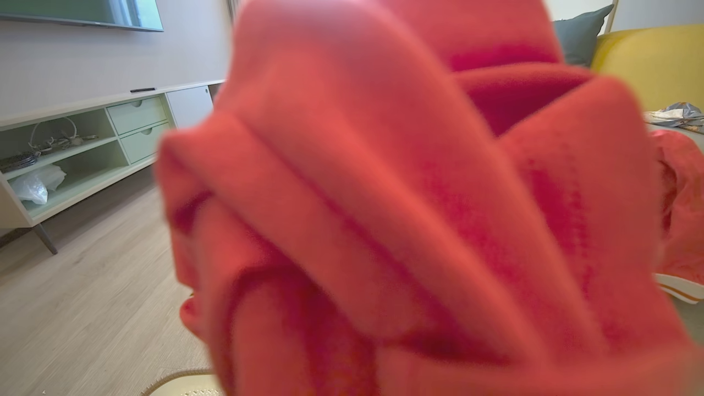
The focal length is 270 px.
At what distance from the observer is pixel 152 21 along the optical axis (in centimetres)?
180.2

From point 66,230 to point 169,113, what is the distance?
783 millimetres

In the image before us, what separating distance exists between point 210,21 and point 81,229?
2272mm

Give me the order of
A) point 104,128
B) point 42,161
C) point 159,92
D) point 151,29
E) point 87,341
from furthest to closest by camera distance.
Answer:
point 151,29
point 159,92
point 104,128
point 42,161
point 87,341

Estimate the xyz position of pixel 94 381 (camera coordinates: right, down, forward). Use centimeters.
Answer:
(-57.4, 40.9, 57.9)

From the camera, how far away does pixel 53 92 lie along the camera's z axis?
1266 millimetres

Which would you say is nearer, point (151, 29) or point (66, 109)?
point (66, 109)

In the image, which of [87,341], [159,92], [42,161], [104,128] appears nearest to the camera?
[87,341]

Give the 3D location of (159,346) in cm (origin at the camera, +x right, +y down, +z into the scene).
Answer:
(-46.7, 36.2, 65.4)

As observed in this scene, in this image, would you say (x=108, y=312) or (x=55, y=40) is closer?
(x=108, y=312)

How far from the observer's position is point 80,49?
139.2 centimetres

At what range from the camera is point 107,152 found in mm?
1292

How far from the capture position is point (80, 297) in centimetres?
81.9

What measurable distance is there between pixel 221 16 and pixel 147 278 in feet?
9.492

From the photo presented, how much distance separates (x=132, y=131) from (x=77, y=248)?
602 mm

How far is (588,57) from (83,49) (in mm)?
2585

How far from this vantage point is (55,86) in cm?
127.6

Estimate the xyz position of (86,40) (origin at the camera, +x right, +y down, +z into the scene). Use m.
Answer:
(-1.456, -0.867, 1.426)

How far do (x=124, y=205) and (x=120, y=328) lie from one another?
2.972ft

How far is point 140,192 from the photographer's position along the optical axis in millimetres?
1503

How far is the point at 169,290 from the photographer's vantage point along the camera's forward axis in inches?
32.53

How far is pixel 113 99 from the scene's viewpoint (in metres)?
1.210

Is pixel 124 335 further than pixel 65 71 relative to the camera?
No
